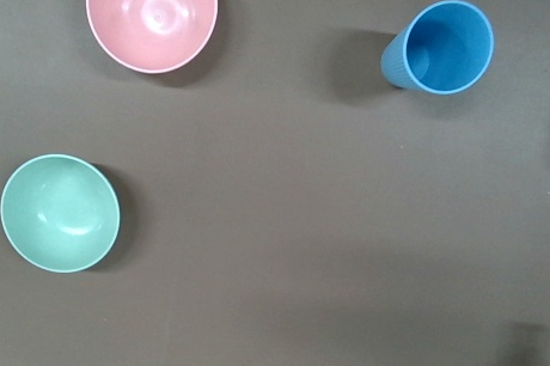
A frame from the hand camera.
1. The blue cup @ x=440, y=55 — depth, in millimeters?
The blue cup @ x=440, y=55 sits 497 millimeters from the camera.
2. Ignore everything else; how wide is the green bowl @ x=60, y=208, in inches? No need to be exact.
The green bowl @ x=60, y=208 measures 5 inches across.
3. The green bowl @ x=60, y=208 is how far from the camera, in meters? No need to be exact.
In camera coordinates, the green bowl @ x=60, y=208 has a depth of 0.56 meters.
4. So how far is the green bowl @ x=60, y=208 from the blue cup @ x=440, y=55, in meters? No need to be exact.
The vector from the green bowl @ x=60, y=208 to the blue cup @ x=440, y=55 has a length of 0.47 meters.
